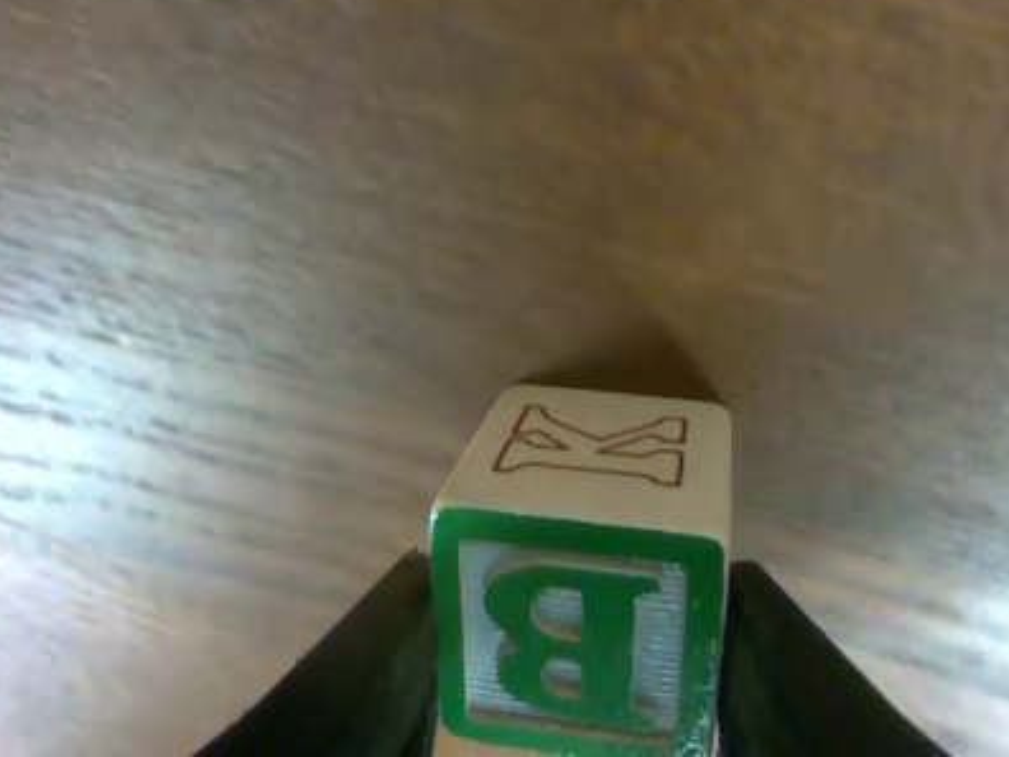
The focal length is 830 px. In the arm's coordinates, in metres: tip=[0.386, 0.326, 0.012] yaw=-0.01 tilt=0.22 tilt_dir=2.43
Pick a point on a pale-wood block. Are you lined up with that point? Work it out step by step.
Pale-wood block: pixel (582, 602)
Spot straight below the gripper: (572, 599)
Error right in the picture ~ 0.003 m
Error up in the picture ~ 0.009 m
Picture right, in the arm's axes = (cos(yaw), sin(yaw)) = (cos(-0.01), sin(-0.01)) = (1.000, -0.010)
Picture up, in the arm's axes = (-sin(yaw), cos(yaw)) = (0.010, 1.000)
Move = error right * picture right + error up * picture up = 0.003 * (1.000, -0.010) + 0.009 * (0.010, 1.000) = (0.003, 0.009) m
New position = tip + move = (0.386, 0.326) + (0.003, 0.009) = (0.389, 0.335) m
Length of the move = sqrt(0.003**2 + 0.009**2) = 0.009 m
Lined up (within 0.02 m)? 0.009 < 0.02, so yes
